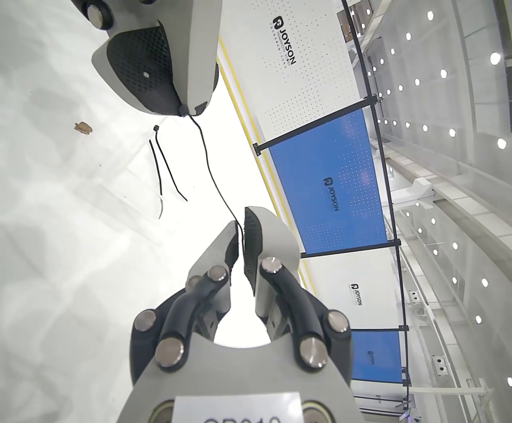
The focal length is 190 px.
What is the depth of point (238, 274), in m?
0.322
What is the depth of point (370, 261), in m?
2.224
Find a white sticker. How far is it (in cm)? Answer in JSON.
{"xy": [267, 407], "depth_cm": 4.8}
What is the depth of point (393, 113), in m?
4.776
